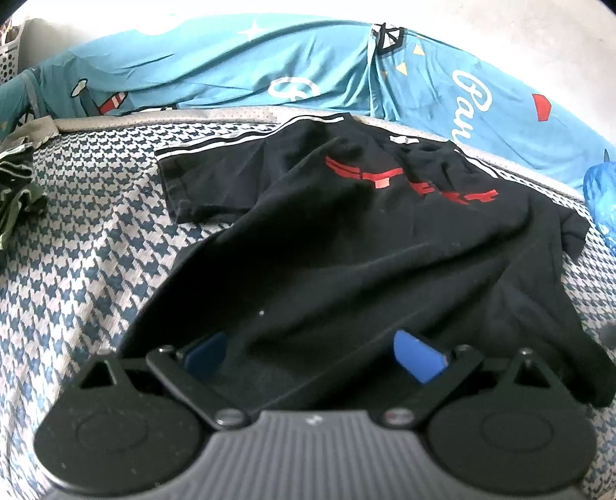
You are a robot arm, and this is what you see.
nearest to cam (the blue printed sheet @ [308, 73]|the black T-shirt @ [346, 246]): black T-shirt
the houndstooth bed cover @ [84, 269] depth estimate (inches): 7
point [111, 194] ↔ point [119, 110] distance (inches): 10
